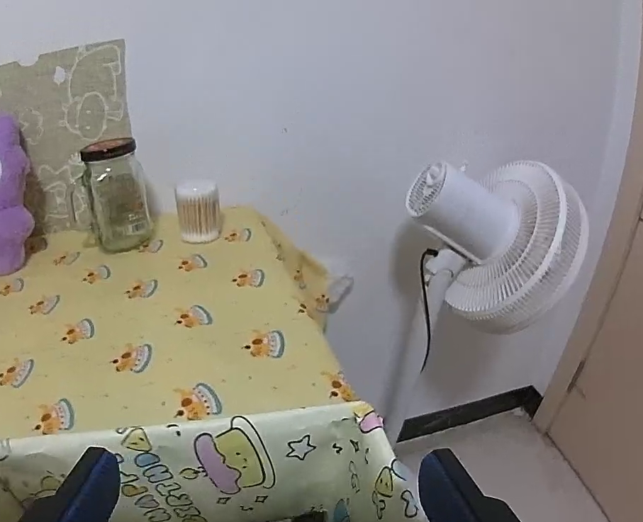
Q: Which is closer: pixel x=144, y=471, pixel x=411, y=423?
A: Pixel x=144, y=471.
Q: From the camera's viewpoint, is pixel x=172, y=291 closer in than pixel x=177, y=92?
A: Yes.
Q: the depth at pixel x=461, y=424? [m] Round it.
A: 1.19 m.
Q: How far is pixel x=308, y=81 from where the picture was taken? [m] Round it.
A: 0.62 m.
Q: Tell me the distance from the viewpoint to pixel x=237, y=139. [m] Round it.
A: 0.63 m.
